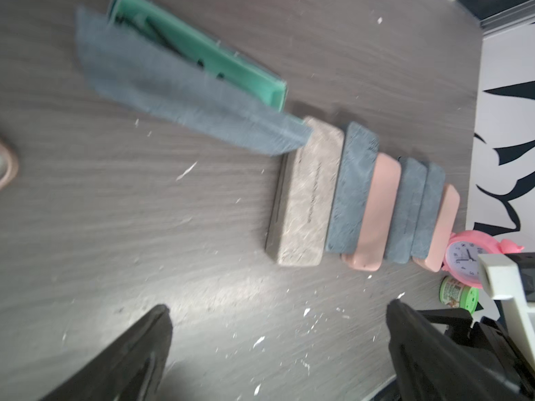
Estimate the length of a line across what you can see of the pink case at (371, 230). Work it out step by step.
True size: about 16.6 cm
Edge pixels: (357, 269), (397, 161)
Size in pixels = sqrt((397 - 357)^2 + (269 - 161)^2) = 115 px
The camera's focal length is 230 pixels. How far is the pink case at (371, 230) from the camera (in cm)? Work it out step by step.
Distance = focal length * true size / size in pixels = 230 * 16.6 / 115 = 33.2 cm
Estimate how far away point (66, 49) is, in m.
0.17
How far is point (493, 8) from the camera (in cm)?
52.5
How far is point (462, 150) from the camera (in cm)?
54.1
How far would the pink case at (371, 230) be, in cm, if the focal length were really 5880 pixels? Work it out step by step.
Distance = focal length * true size / size in pixels = 5880 * 16.6 / 115 = 848.8 cm
